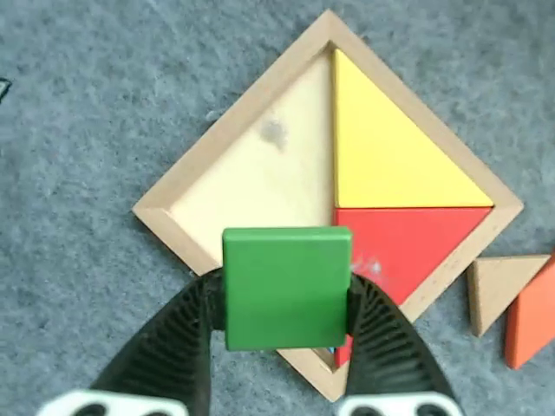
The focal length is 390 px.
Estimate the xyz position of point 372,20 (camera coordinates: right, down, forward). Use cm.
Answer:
(3.8, -8.5, 17.8)

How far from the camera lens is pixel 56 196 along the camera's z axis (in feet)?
0.564

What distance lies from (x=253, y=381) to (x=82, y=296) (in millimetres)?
84

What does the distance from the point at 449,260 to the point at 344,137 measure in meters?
0.070

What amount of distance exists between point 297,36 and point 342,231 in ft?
0.358

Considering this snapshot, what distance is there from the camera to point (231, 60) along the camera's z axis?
175 millimetres

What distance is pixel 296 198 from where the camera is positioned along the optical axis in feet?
0.571

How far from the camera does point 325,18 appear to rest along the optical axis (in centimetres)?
16.7

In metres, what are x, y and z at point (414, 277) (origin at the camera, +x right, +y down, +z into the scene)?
(0.054, 0.030, 0.168)

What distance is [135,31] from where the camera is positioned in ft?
0.568

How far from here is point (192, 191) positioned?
0.172m

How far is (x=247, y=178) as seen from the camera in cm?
17.3

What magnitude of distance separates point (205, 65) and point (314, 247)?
0.110 metres

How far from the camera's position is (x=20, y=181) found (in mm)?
171

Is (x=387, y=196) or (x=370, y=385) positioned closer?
(x=370, y=385)

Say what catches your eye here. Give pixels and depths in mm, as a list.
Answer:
- wooden tray [230,113]: 165 mm
- green square [286,287]: 108 mm
- tan triangle [496,290]: 170 mm
- yellow triangle [390,147]: 168 mm
